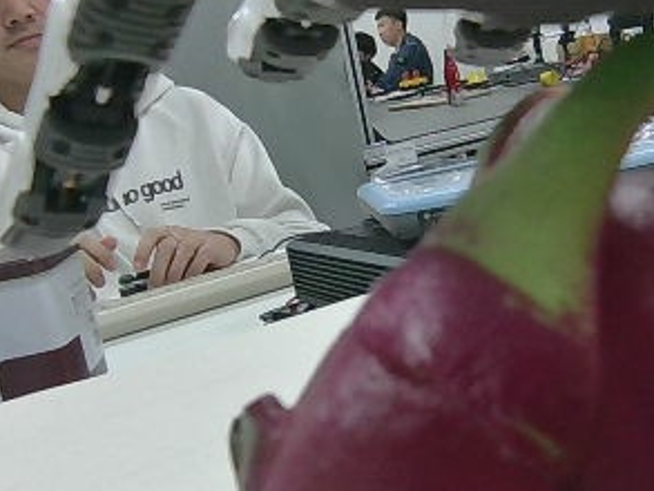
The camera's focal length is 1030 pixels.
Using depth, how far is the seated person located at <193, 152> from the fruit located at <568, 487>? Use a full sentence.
The distance separating the seated person located at <193, 152> and the fruit located at <568, 487> is roughly 1391 mm.
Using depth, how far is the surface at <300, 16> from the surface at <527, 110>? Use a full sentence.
The distance separating the surface at <300, 16> and the surface at <527, 110> is roughly 99 mm.
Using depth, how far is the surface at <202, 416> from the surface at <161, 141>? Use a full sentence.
The distance separating the surface at <202, 416> and the surface at <161, 141> is roughly 1085 mm.
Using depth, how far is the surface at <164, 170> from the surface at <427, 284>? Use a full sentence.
The distance separating the surface at <164, 170> and the surface at <427, 284> is roughly 1367 mm.
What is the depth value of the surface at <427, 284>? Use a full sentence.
From the lens, the surface at <427, 284> is about 99 mm away.
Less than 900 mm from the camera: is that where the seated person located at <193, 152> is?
No
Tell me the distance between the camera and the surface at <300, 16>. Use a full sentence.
The z-distance from the camera to the surface at <300, 16> is 203 mm.
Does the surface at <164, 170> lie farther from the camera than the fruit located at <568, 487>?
Yes
